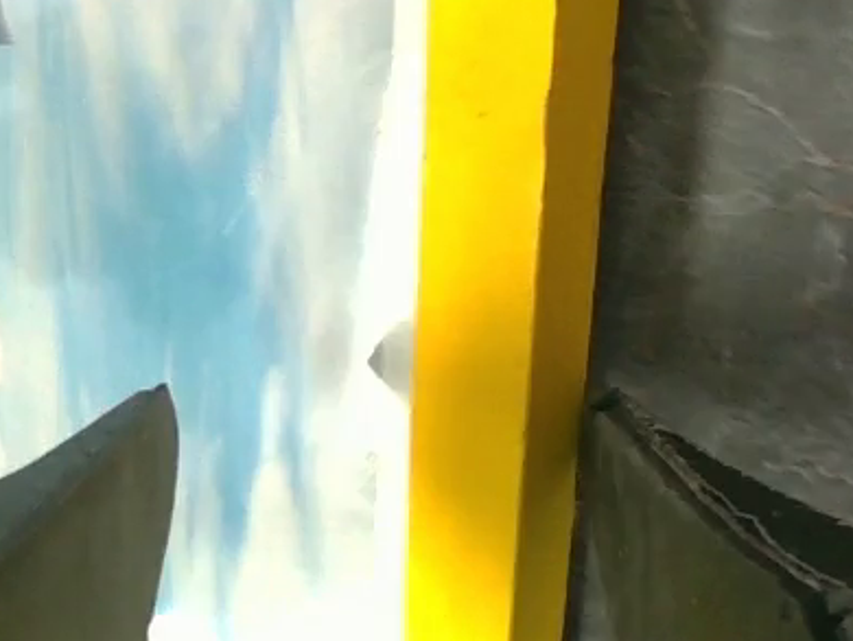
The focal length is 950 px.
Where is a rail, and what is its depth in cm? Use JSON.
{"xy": [504, 213], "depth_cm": 14.0}
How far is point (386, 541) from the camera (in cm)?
18.0
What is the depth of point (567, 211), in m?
0.141
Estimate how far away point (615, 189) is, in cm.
15.3
